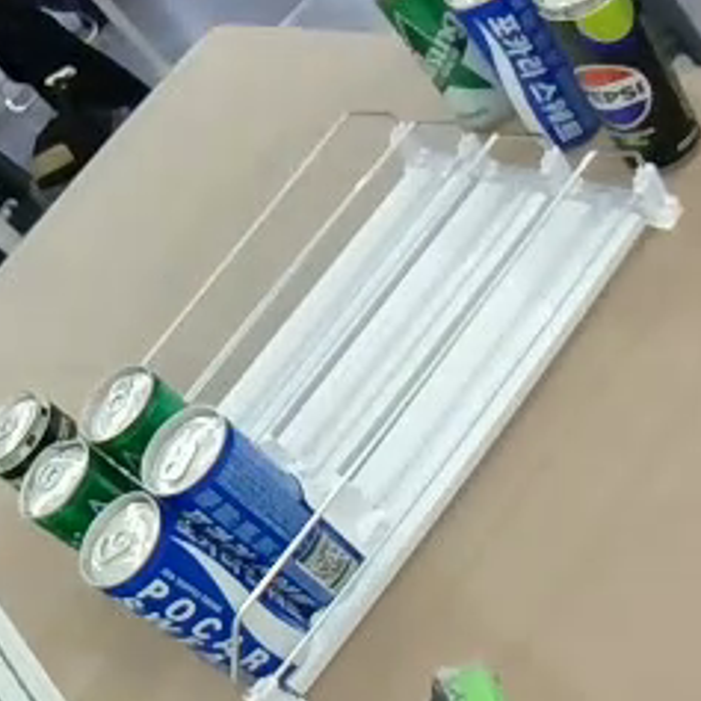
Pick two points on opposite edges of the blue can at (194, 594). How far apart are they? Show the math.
Actual size ≈ 4.2 cm
Endpoints: (162, 629), (218, 568)
Apparent size = sqrt((218 - 162)^2 + (629 - 568)^2) = 83 px
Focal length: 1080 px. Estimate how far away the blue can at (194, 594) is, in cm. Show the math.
Depth = focal length * actual size / apparent size = 1080 * 4.2 / 83 = 54.7 cm
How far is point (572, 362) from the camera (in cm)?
58.8
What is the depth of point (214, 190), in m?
0.952
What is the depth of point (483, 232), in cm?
68.6
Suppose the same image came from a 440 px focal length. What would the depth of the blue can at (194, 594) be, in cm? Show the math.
Depth = focal length * actual size / apparent size = 440 * 4.2 / 83 = 22.3 cm
